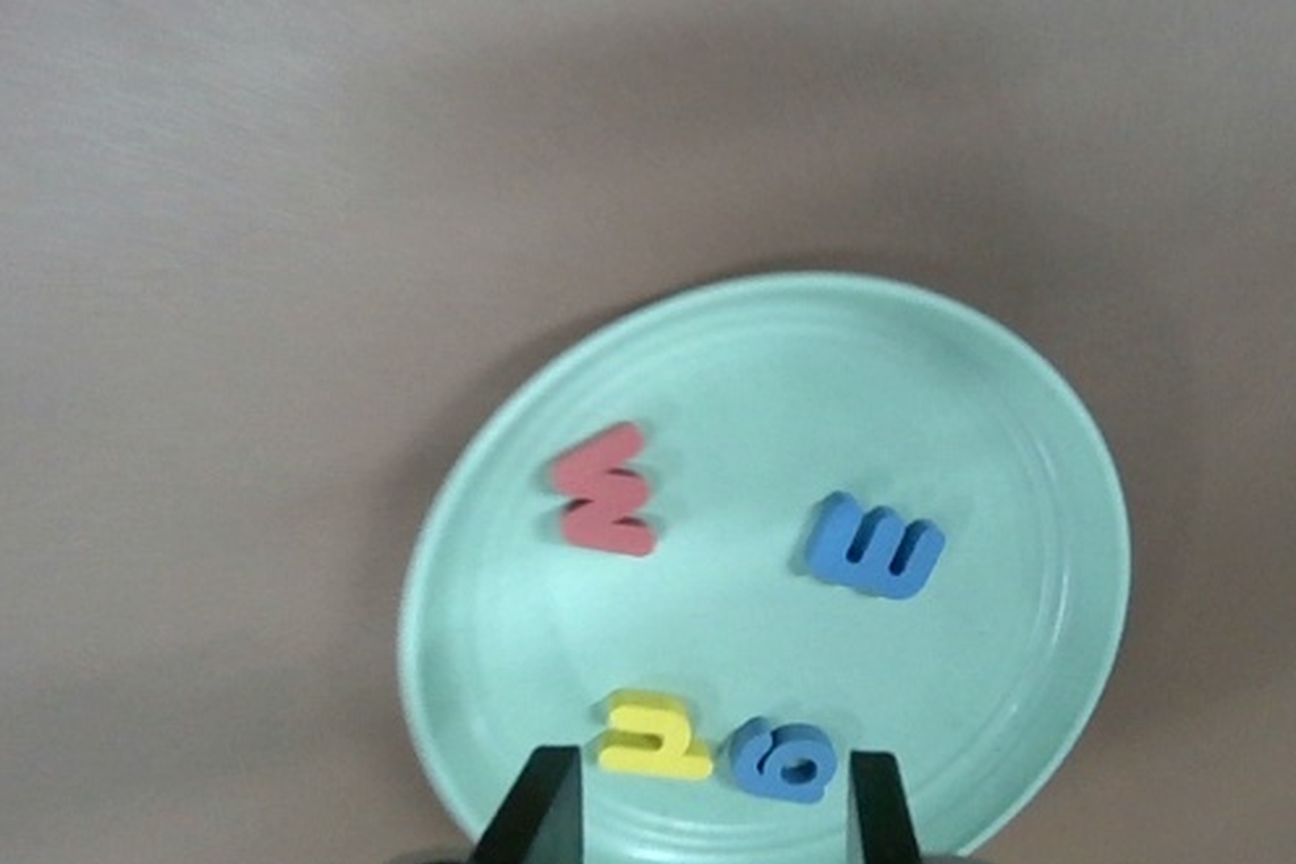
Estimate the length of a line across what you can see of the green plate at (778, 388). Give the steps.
Real span ~ 19.6 cm
Edges: (425, 769), (1098, 433)
Span in the image = sqrt((1098 - 425)**2 + (769 - 433)**2) = 752 px
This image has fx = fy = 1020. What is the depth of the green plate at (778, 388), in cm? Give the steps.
Depth = focal length * real span / span in the image = 1020 * 19.6 / 752 = 26.6 cm
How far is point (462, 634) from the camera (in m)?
0.265
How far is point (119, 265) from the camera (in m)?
0.229
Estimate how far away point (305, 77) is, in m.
0.225
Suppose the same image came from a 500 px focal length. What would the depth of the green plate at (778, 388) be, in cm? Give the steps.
Depth = focal length * real span / span in the image = 500 * 19.6 / 752 = 13.0 cm
